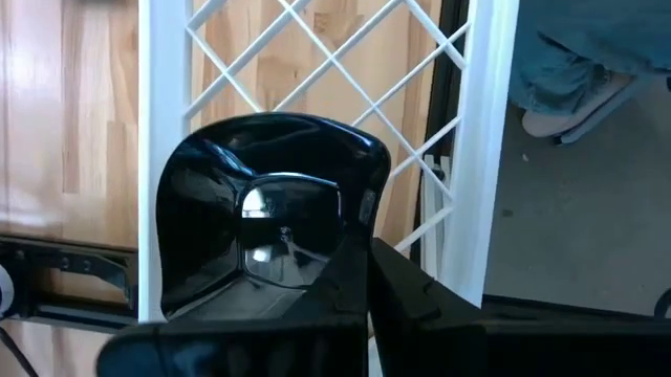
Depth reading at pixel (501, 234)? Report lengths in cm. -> 106.5 centimeters
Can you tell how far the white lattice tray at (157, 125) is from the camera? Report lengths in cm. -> 13.4 centimeters
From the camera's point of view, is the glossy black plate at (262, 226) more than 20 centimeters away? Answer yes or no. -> No
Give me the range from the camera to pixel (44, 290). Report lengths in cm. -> 31.3 centimeters
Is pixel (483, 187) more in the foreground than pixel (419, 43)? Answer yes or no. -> Yes
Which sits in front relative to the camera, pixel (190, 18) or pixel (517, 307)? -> Pixel (190, 18)
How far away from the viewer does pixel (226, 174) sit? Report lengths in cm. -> 11.8 centimeters
